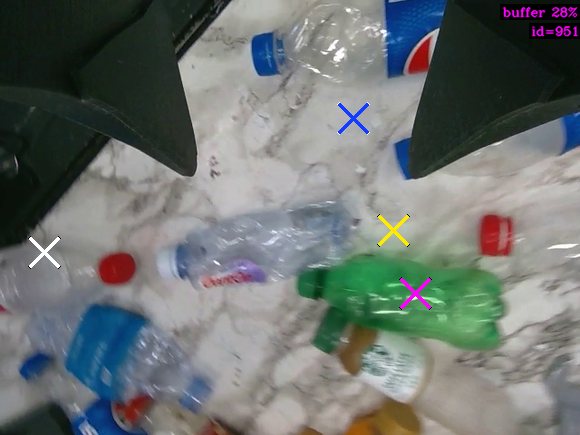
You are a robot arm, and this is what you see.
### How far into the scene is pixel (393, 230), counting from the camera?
About 310 millimetres.

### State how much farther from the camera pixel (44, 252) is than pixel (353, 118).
73 millimetres, approximately.

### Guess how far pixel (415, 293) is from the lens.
About 266 millimetres.

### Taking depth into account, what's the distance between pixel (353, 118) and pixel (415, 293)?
I'd say 148 millimetres.

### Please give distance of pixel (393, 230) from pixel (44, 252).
Somewhere around 351 millimetres.

